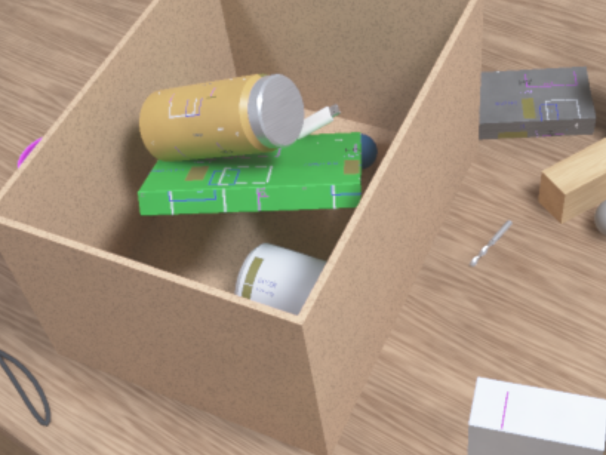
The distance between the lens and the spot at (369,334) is 35.7 inches.
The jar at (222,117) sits 34.1 inches from the camera.
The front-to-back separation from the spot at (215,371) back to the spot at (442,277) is 5.9 inches.
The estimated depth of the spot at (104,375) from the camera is 38.5 inches.
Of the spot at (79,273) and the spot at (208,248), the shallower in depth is the spot at (79,273).
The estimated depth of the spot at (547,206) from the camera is 41.1 inches.
